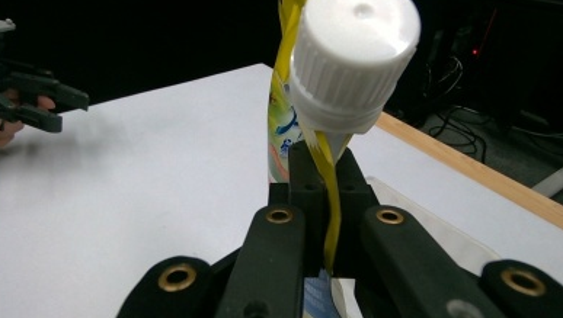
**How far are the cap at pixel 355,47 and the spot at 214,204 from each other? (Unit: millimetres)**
Roughly 325 mm.

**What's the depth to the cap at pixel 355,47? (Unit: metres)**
Somewhere near 0.06 m.

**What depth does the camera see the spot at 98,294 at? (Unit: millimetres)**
Looks like 282 mm.

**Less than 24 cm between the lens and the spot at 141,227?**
no

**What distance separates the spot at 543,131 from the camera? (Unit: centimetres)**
Approximately 160 cm.

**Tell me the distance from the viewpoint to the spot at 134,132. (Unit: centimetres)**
It's 49 cm away.

